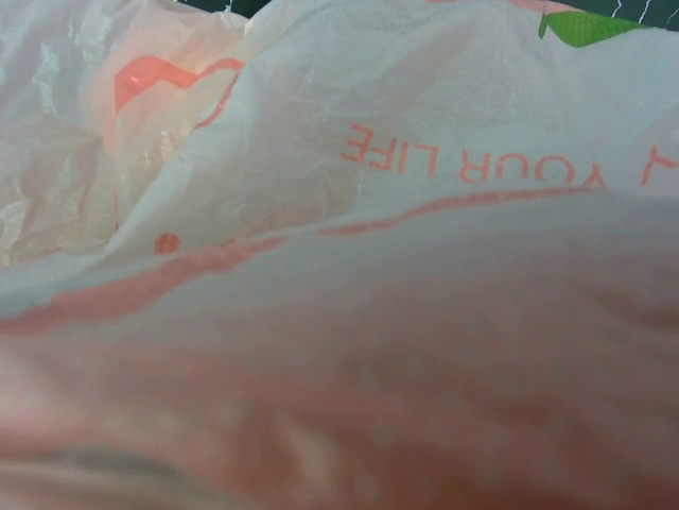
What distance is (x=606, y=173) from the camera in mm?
151

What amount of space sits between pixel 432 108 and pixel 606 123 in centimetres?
6.6

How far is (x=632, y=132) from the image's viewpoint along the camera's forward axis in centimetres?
15.4

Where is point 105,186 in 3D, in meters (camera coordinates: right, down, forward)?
(-0.092, -0.028, 0.160)

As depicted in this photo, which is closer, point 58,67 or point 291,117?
point 291,117

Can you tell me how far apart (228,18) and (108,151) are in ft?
0.236

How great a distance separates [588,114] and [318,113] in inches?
4.01

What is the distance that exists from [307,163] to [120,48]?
9.6cm

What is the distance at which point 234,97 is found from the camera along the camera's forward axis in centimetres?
15.4

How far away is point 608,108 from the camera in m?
0.156

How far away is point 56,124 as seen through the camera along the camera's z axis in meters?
0.166

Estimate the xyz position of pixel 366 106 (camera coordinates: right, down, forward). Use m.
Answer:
(0.008, -0.056, 0.153)

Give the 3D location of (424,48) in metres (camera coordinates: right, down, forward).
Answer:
(0.031, -0.080, 0.157)

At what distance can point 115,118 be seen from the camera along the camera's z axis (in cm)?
16.6

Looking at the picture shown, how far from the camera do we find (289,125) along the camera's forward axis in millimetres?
151

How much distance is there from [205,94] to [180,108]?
0.037 feet

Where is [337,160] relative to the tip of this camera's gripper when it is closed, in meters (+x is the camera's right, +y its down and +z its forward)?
(0.000, -0.056, 0.004)

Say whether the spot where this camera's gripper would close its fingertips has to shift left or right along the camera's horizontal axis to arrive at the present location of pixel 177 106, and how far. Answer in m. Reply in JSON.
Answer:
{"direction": "left", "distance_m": 0.065}

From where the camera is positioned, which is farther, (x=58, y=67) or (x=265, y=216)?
(x=58, y=67)

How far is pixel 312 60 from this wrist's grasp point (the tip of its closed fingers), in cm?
9.5

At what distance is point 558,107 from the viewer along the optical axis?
15.6cm

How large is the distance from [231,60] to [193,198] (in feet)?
0.210

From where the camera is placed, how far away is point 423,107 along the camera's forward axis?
15.6 cm
